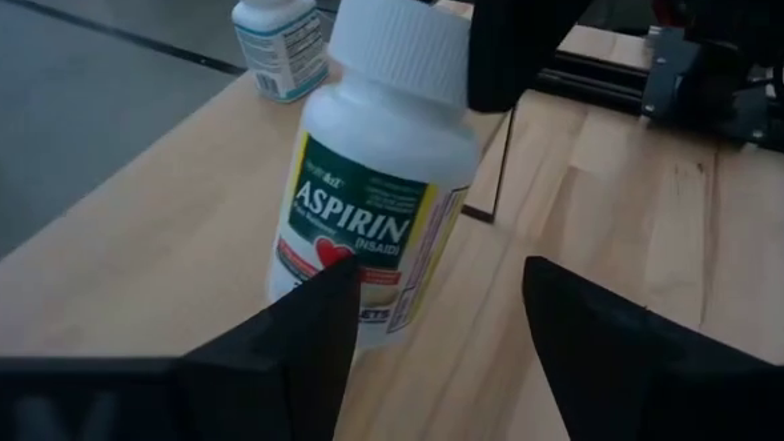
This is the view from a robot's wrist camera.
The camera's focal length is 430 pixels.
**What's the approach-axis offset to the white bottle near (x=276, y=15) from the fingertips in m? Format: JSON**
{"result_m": 0.182}

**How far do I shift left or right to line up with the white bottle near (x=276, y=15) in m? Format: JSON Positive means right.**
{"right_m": -0.091}

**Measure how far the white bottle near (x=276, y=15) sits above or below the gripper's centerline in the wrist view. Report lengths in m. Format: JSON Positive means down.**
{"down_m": -0.074}

